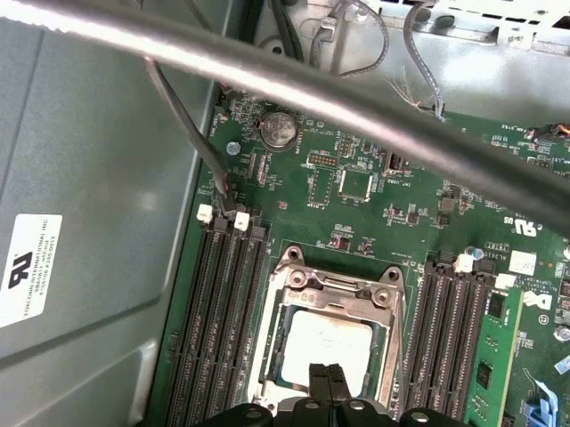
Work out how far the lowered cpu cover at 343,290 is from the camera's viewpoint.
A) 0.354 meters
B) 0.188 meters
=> B
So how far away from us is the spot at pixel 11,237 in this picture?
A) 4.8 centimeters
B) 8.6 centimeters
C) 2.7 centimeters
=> B
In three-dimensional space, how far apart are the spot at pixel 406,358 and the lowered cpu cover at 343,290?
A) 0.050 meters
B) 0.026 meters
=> A
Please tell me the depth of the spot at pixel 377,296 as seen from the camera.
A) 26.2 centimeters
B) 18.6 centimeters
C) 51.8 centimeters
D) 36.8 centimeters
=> B
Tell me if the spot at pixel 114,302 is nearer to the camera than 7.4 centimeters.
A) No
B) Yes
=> A
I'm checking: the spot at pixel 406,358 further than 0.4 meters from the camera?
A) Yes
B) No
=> B
